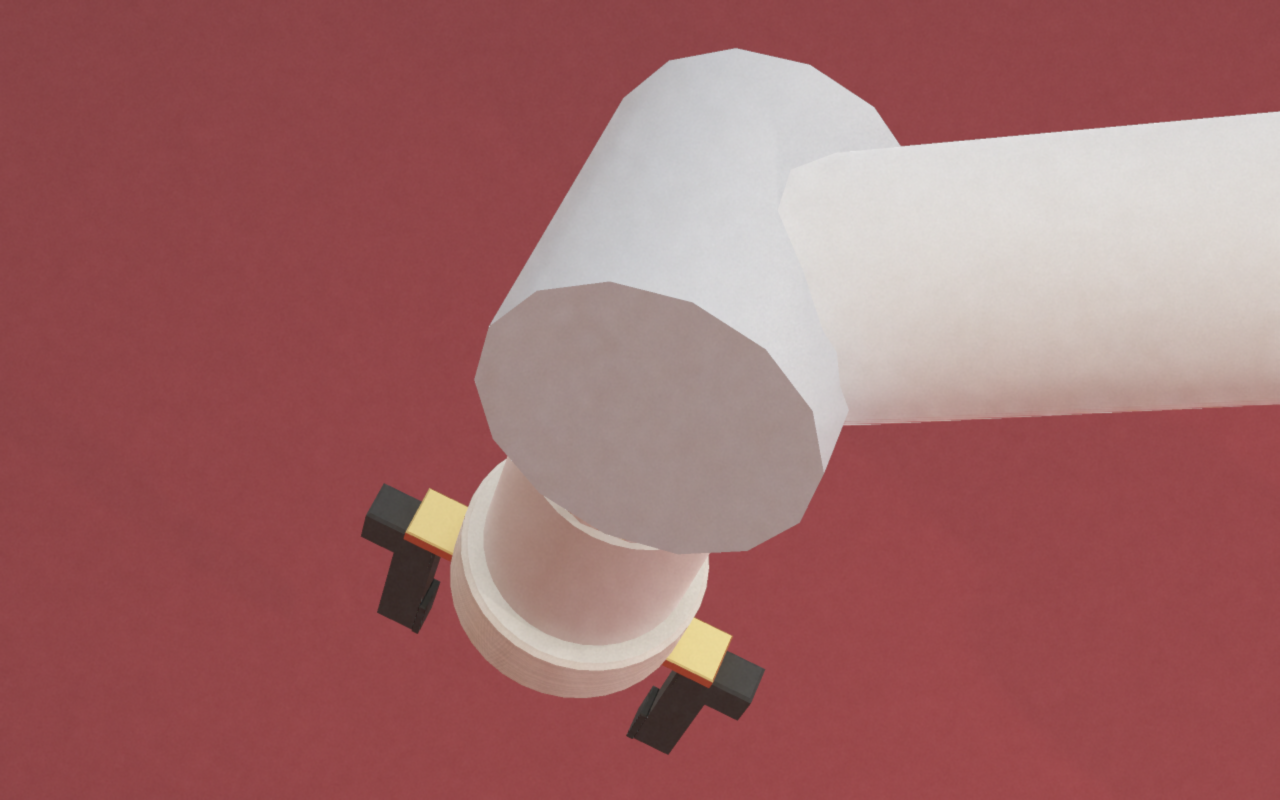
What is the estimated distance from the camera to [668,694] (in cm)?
64.6

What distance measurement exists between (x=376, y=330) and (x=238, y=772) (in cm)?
24.2

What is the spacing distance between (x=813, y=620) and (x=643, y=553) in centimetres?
32.2

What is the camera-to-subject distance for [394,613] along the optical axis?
26.80 inches

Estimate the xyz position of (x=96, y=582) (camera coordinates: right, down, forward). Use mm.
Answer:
(-218, 73, 847)

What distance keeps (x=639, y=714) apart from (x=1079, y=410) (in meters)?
0.260

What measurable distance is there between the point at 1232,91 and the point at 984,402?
707 mm

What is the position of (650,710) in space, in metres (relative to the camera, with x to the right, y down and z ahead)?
(0.003, 0.098, 0.667)

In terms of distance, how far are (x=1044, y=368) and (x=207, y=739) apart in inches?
18.03

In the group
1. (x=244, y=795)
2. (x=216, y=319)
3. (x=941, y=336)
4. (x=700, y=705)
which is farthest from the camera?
(x=216, y=319)

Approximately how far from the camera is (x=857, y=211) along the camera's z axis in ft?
1.440

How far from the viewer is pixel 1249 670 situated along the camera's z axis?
825 mm

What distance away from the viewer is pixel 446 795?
30.63 inches

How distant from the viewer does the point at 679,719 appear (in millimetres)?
658

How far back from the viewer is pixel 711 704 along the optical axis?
638 mm

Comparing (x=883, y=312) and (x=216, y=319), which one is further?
(x=216, y=319)

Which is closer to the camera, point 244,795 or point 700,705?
point 700,705

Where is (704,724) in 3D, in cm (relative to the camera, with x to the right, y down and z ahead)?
(2.4, 12.3, 80.2)

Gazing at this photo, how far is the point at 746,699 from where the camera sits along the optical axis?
2.054 feet

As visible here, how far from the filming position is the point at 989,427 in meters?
0.917

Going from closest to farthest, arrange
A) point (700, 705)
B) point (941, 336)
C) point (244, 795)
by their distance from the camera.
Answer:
point (941, 336), point (700, 705), point (244, 795)

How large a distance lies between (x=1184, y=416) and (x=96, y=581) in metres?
0.467
